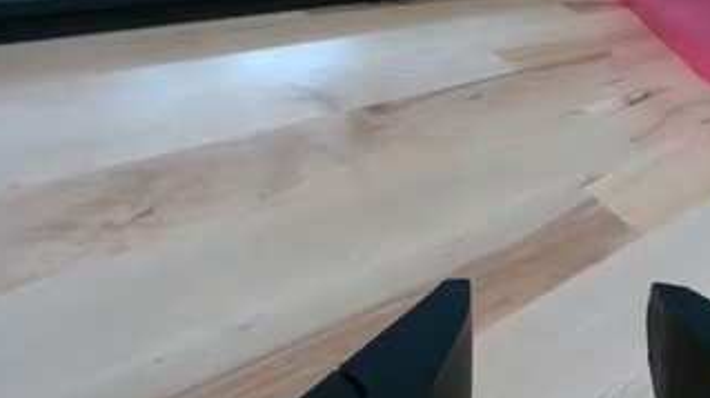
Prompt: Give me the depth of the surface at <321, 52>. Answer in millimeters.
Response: 383 mm

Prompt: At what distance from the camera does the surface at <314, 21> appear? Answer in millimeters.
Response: 409 mm

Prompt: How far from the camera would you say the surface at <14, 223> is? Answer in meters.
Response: 0.255 m

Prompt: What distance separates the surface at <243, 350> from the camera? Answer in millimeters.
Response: 228 mm

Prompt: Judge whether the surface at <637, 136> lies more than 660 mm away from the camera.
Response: no

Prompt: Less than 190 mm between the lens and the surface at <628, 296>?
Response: no

